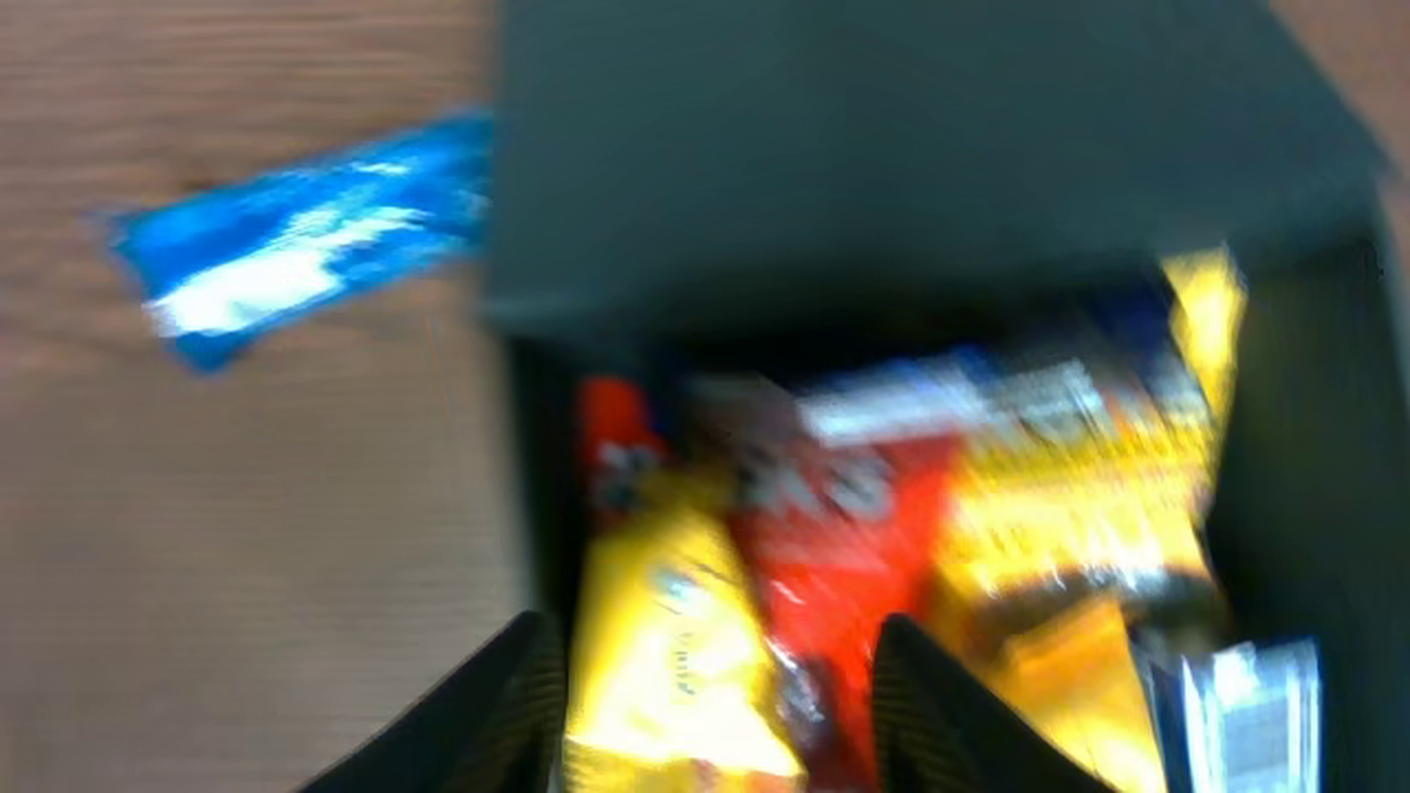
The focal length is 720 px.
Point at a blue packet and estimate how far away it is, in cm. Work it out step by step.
Pixel: (280, 243)
Edges: (295, 165), (336, 300)
Size in the image = √((336 - 295)² + (300 - 165)²) = 141 px
True size ≈ 3.9 cm
Distance from the camera = focal length · true size / size in the image = 720 · 3.9 / 141 = 19.9 cm
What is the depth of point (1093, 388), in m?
0.18
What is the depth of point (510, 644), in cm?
8.2
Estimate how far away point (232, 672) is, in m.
0.23
